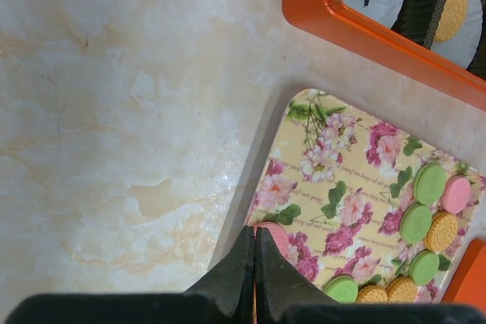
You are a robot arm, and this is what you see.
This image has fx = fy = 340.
<question>Would telling the robot to swing its gripper leftward in the camera frame send it toward it or away from it, with respect to the green cookie at (430, 177)?</question>
<answer>Away from it.</answer>
<question>Imagine wiping the image blank with a sideways stroke beginning at the right border. Does the green cookie at (430, 177) vanish ahead of the centre point?</question>
<answer>Yes.</answer>
